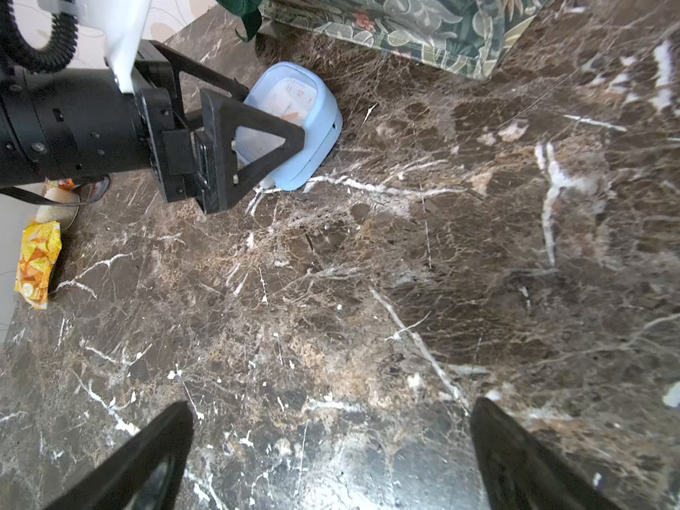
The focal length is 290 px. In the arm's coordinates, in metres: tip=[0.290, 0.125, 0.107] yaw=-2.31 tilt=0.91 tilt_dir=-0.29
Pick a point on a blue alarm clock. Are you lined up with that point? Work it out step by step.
Blue alarm clock: pixel (290, 92)
Going straight down, the gripper lands at: (409, 388)
Gap right in the picture ≈ -0.075 m
Gap up in the picture ≈ 0.220 m
Picture right, in the arm's axes = (cos(yaw), sin(yaw)) = (cos(-2.31), sin(-2.31)) = (-0.674, -0.739)
Picture up, in the arm's axes = (-sin(yaw), cos(yaw)) = (0.739, -0.674)
Move = gap right * picture right + gap up * picture up = -0.075 * (-0.674, -0.739) + 0.220 * (0.739, -0.674) = (0.213, -0.093) m
New position = tip + move = (0.290, 0.125) + (0.213, -0.093) = (0.503, 0.032) m
Distance to move = sqrt(0.213^2 + (-0.093)^2) = 0.232 m
Lined up (within 0.02 m)? 0.232 >= 0.02, so no
